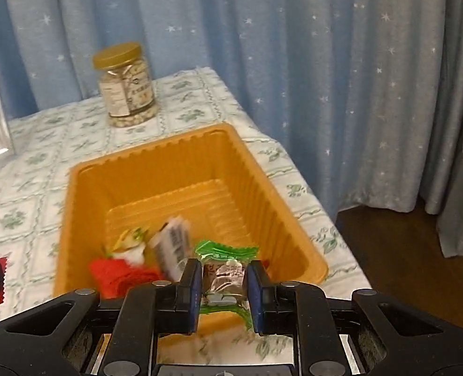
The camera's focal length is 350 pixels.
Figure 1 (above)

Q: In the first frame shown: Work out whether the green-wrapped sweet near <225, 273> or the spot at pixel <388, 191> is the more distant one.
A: the spot at pixel <388, 191>
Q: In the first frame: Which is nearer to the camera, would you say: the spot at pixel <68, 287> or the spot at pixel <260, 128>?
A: the spot at pixel <68, 287>
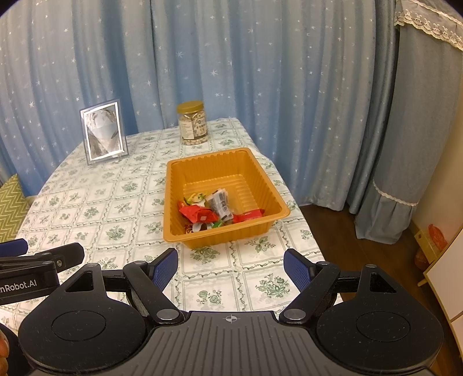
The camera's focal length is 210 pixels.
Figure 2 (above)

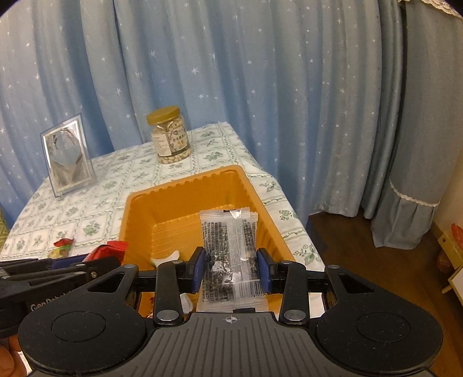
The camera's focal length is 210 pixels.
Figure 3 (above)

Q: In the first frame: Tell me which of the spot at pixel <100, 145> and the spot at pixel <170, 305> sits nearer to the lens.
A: the spot at pixel <170, 305>
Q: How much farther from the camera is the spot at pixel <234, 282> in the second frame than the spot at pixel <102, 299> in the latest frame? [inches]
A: 10.8 in
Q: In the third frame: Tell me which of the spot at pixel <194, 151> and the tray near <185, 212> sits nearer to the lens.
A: the tray near <185, 212>
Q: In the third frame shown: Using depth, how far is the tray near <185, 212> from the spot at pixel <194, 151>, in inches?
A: approximately 10.4 in
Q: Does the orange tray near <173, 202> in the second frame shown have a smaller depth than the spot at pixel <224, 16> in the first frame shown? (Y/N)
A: Y
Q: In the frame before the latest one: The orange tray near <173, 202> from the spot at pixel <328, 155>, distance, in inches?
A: approximately 45.7 in
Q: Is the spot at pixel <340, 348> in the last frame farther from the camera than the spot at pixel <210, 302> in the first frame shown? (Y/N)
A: N
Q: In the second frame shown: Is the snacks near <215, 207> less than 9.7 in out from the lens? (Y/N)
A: N
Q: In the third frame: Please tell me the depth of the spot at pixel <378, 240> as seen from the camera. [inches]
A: approximately 43.0 in
